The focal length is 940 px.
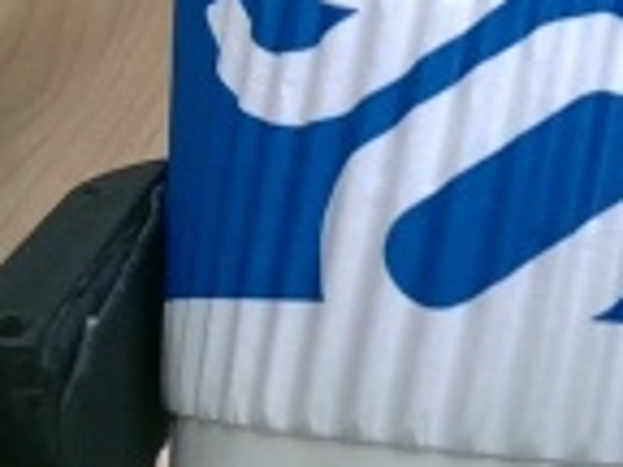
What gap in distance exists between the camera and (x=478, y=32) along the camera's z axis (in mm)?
65

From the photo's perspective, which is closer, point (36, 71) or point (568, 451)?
point (568, 451)

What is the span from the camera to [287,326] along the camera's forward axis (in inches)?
2.72

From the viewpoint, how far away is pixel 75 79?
26.4cm

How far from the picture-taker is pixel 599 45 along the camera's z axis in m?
0.06

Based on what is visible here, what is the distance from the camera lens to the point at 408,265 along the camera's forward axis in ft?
0.22

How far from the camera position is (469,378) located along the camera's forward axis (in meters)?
0.07

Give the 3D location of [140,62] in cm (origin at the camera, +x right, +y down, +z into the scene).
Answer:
(-4.8, -4.9, 27.0)

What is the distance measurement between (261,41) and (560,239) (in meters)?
0.03

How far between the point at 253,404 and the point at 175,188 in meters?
0.02

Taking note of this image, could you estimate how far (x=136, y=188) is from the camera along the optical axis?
92 mm

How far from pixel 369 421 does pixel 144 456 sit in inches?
1.11

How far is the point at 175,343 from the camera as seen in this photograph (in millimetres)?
79

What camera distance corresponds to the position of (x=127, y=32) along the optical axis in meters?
0.28

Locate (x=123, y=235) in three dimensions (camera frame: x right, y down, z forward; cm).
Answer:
(-1.6, 0.0, 8.5)

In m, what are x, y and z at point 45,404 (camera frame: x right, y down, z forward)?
(-0.018, 0.012, 0.068)
